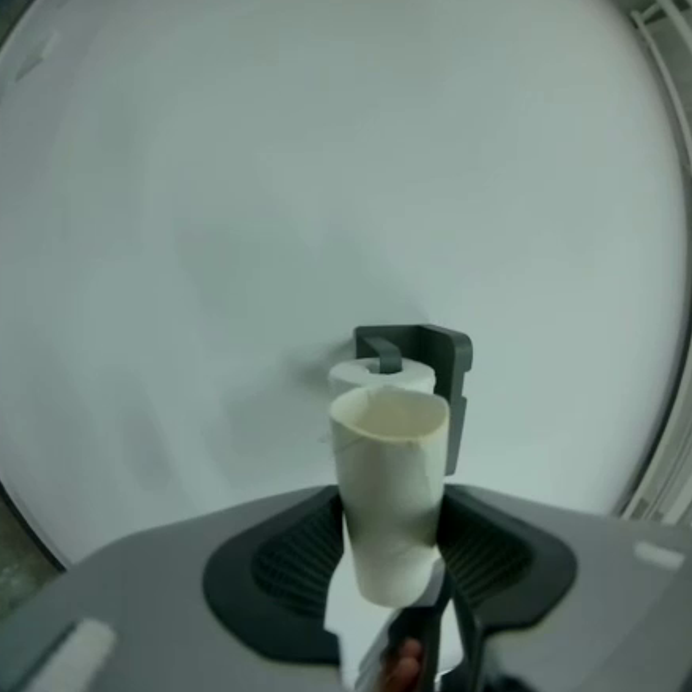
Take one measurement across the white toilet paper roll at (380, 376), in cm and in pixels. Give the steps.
True size: about 9.3 cm
Edges: (328, 379), (434, 374)
Apparent size = sqrt((434 - 328)^2 + (379 - 374)^2) = 106 px
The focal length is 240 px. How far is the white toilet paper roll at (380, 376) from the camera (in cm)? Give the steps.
Depth = focal length * true size / apparent size = 240 * 9.3 / 106 = 21.1 cm
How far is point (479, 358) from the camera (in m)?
0.31
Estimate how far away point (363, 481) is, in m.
0.09
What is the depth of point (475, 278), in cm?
28.6
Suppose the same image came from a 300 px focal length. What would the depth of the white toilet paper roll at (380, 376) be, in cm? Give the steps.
Depth = focal length * true size / apparent size = 300 * 9.3 / 106 = 26.3 cm
